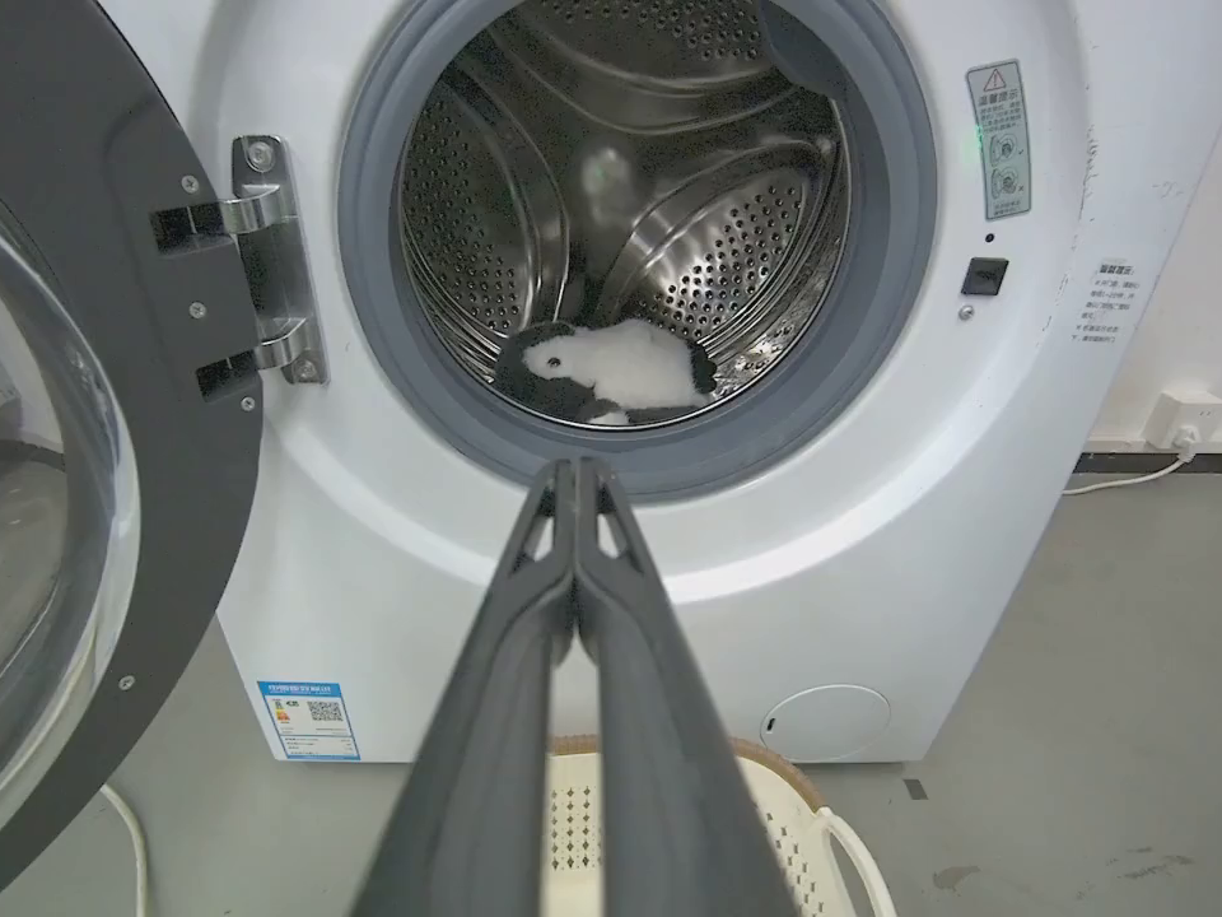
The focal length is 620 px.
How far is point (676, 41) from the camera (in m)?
0.634
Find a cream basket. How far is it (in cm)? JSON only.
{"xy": [802, 823], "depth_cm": 43.5}
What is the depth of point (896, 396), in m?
0.408
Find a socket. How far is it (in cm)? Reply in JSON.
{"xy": [1186, 409], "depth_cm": 98.3}
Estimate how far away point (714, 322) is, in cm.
76.0
